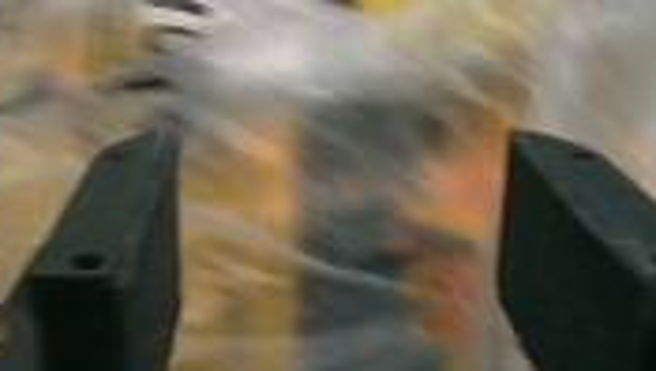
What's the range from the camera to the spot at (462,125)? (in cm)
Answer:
18.9 cm.
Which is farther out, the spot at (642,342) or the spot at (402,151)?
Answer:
The spot at (402,151).
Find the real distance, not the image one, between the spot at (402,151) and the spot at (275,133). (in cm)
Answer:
2.9 cm.
